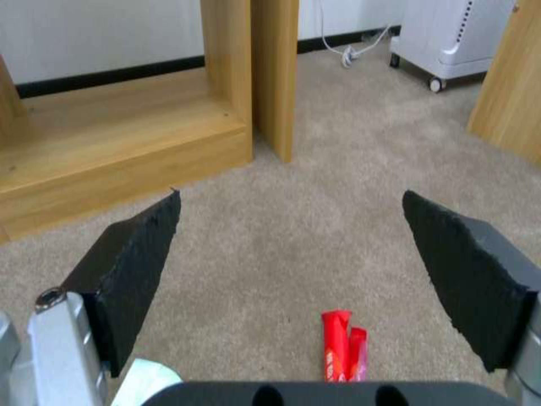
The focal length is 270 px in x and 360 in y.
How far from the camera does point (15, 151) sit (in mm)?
594

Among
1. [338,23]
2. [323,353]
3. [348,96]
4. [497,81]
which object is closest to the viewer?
[323,353]

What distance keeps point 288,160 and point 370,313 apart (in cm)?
38.5

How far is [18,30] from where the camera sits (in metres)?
0.862

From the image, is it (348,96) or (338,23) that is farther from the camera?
(338,23)

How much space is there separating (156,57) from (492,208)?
1176mm

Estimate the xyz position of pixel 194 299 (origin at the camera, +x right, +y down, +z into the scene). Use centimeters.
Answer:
(-14.0, 13.1, 49.4)

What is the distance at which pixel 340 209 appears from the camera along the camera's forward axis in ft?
2.145

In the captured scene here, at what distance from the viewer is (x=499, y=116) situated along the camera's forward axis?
817mm

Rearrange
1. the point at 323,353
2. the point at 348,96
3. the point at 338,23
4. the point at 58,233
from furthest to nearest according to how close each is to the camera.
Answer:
the point at 338,23 > the point at 348,96 > the point at 58,233 > the point at 323,353

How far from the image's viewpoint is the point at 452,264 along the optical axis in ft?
0.306

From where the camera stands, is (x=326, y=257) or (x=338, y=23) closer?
(x=326, y=257)

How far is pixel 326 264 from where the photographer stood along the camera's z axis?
554mm

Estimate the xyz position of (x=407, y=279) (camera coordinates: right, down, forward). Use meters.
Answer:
(0.267, 0.114, 0.538)

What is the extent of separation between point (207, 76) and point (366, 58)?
2.695ft

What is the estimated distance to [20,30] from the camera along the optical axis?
2.832ft

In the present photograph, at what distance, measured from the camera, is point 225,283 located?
518 mm

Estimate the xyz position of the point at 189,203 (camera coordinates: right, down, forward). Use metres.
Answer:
(-0.196, 0.002, 0.648)

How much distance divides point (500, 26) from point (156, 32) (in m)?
1.291

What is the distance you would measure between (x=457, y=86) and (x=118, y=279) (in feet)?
4.625

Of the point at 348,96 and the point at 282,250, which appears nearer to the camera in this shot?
the point at 282,250

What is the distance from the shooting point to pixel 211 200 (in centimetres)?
65.7

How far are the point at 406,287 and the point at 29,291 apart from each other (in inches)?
27.67
